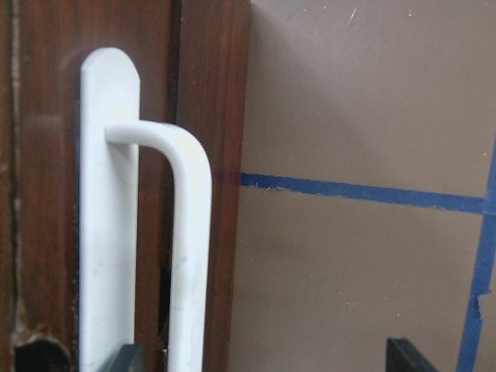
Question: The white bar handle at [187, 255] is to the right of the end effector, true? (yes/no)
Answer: no

